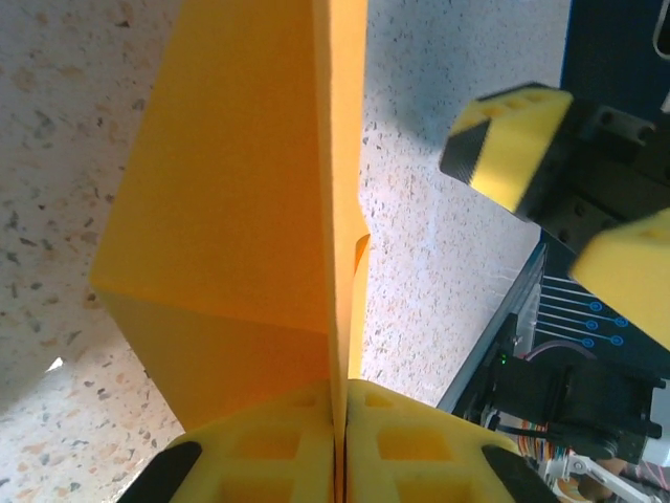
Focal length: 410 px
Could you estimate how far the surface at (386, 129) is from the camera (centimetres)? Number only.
19.1
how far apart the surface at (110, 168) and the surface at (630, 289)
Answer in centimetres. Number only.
13.6
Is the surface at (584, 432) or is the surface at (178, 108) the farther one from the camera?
surface at (584, 432)
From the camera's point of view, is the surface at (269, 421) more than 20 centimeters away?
No
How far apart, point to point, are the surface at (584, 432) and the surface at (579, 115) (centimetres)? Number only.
32.2
